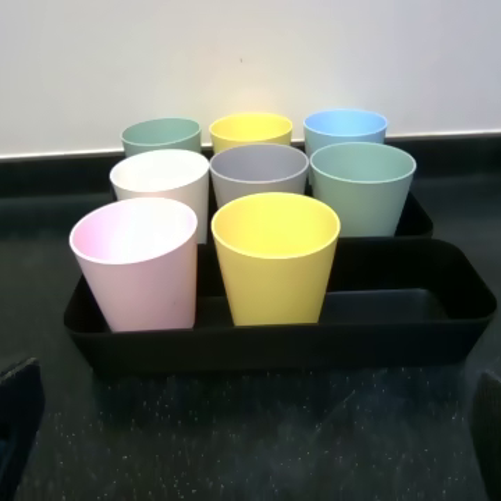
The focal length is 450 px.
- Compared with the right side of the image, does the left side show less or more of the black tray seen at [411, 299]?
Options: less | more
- less
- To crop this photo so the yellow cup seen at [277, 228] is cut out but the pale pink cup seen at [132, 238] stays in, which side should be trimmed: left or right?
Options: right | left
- right
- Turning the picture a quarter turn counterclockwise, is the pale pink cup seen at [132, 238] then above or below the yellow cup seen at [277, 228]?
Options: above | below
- below
